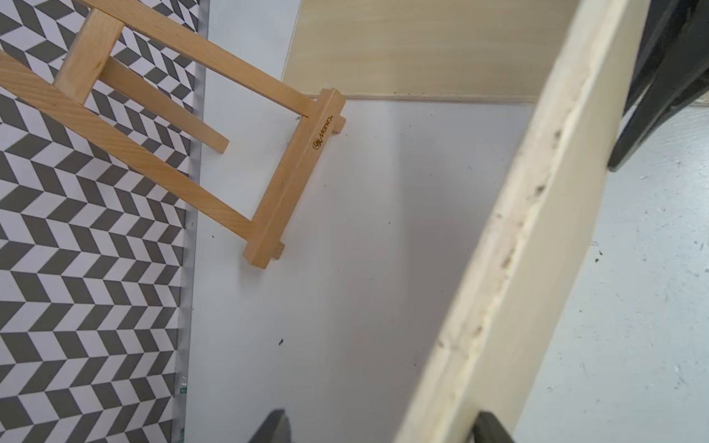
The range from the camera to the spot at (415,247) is 37.5 cm.
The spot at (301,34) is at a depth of 47.4 cm.
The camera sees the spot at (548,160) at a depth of 7.4 cm.
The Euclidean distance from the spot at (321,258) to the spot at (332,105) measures 15.9 cm.
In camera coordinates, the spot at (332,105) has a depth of 40.7 cm.
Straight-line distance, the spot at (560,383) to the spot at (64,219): 48.4 cm.
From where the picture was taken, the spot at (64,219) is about 37.7 cm away.
